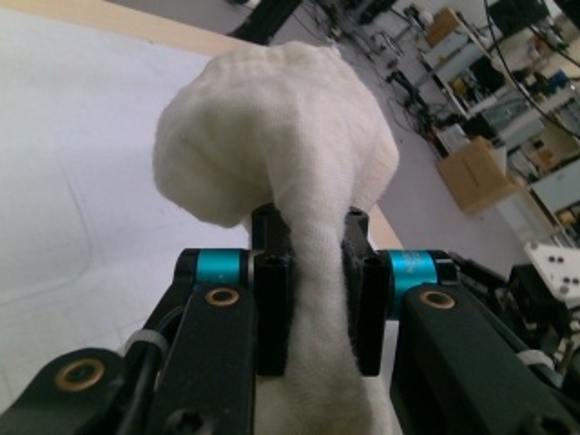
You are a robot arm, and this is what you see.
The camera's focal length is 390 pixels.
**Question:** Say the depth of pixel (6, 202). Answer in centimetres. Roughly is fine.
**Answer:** It's 22 centimetres away.

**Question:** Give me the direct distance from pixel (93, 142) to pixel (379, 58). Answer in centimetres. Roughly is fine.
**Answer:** Estimated: 359 centimetres.

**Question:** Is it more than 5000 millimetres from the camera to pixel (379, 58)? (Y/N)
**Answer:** N

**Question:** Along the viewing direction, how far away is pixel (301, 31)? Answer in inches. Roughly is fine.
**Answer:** That's 102 inches.

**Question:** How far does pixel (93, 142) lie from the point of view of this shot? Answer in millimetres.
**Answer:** Close to 282 millimetres.

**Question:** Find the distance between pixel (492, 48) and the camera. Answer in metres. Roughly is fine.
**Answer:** It's 3.52 metres away.

